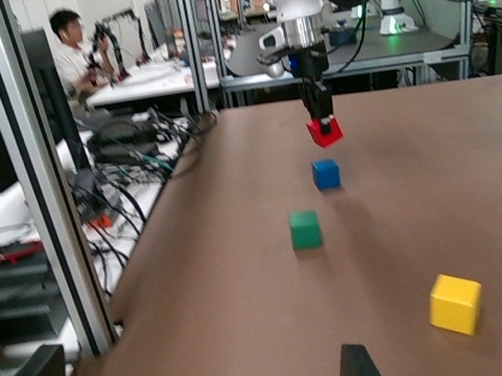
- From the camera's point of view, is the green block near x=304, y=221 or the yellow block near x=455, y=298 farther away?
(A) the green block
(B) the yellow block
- A
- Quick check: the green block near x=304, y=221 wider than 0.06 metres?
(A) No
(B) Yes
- A
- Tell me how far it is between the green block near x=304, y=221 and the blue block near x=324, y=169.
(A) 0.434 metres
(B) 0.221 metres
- B
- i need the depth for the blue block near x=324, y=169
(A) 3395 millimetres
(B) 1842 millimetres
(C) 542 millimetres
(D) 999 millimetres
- D
